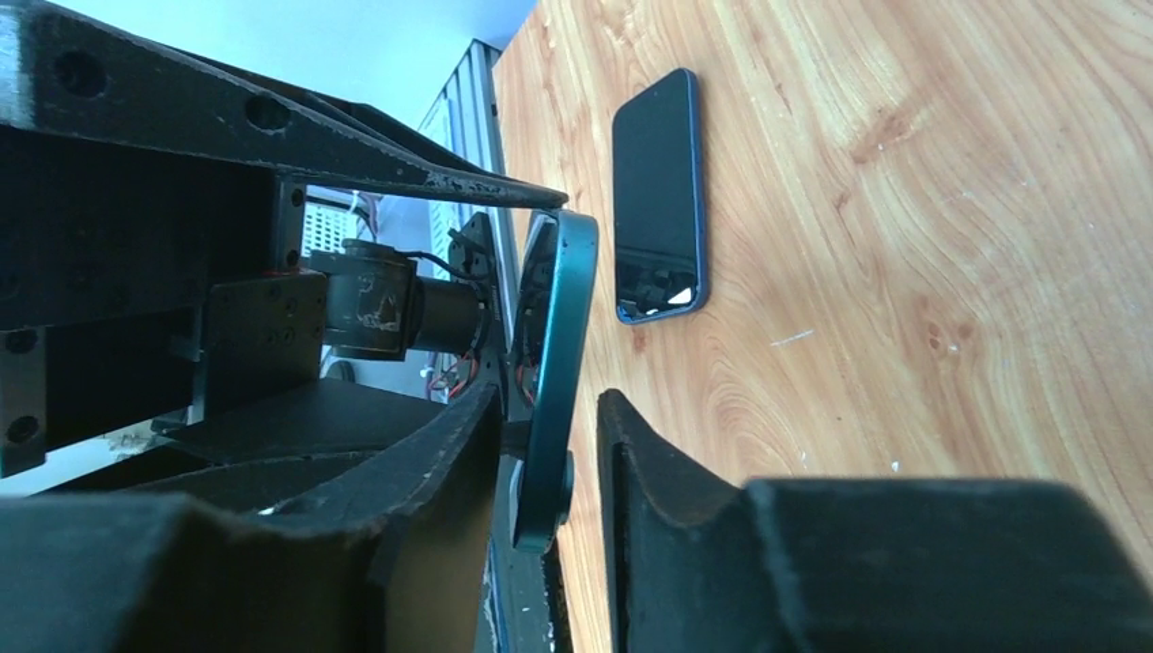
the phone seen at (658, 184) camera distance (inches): 14
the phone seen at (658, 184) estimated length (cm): 15
